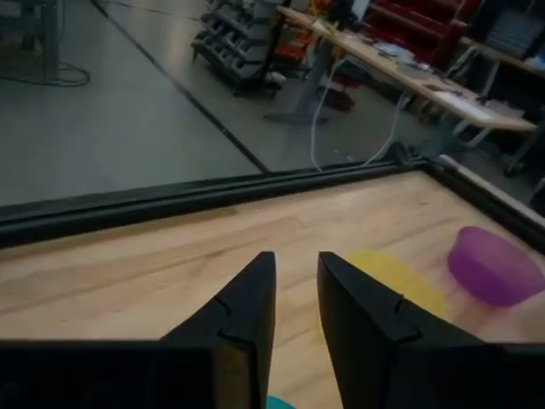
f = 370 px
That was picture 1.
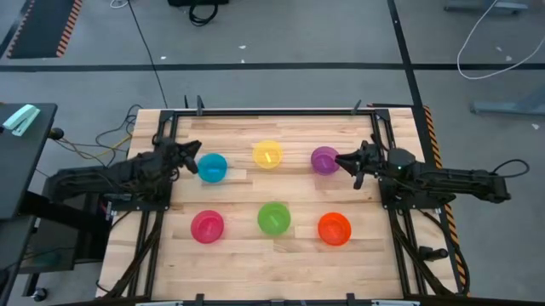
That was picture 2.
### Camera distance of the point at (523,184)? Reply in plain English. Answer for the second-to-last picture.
Somewhere near 138.4 in.

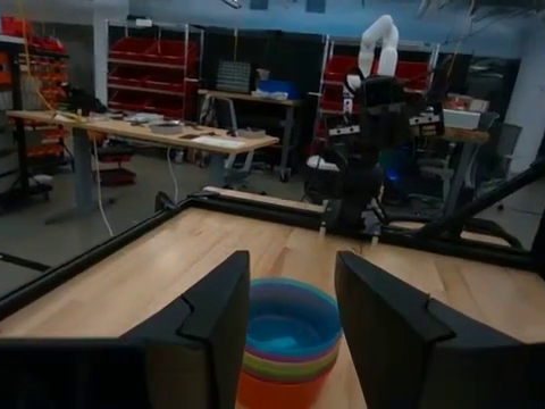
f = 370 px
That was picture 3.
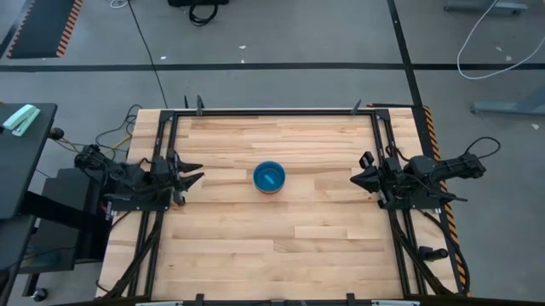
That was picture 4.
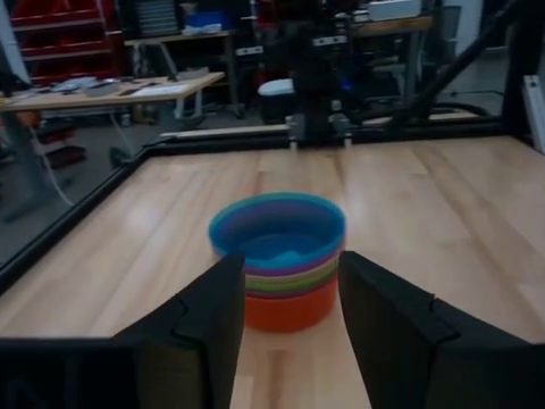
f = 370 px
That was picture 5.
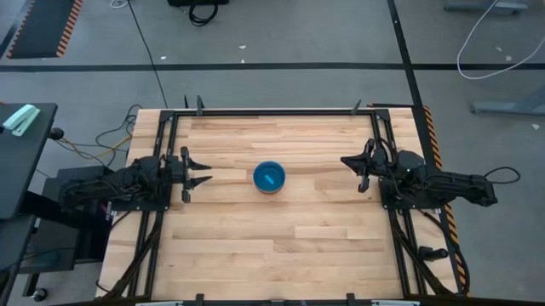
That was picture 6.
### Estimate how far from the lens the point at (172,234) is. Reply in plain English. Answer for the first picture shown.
Approximately 15.1 in.

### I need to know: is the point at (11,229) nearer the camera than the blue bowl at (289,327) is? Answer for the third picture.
no

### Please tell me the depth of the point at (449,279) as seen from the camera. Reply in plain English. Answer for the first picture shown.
Roughly 19.4 in from the viewpoint.

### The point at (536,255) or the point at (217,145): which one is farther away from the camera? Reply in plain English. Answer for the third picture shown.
The point at (217,145) is more distant.

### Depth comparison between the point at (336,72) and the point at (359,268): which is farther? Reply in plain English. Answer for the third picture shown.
That's the point at (336,72).

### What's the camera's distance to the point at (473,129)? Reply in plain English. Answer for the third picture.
Somewhere near 93.1 in.

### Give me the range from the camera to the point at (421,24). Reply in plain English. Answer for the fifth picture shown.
Its depth is about 88.4 in.

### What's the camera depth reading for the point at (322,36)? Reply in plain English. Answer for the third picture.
It's about 179.7 in away.

